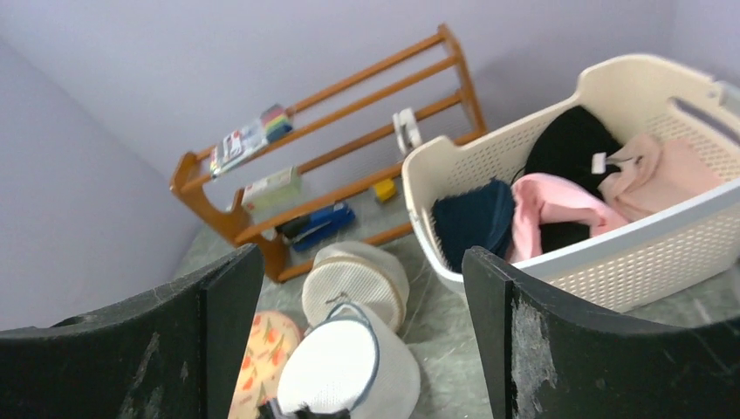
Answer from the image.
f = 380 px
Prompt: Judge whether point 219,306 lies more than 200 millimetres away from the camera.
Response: no

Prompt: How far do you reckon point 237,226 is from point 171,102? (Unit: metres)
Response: 0.38 metres

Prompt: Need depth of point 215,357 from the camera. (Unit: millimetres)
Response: 105 millimetres

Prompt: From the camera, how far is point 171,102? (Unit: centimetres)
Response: 87 centimetres

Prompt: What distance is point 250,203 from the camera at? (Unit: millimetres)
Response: 712 millimetres

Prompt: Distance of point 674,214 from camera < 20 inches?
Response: yes

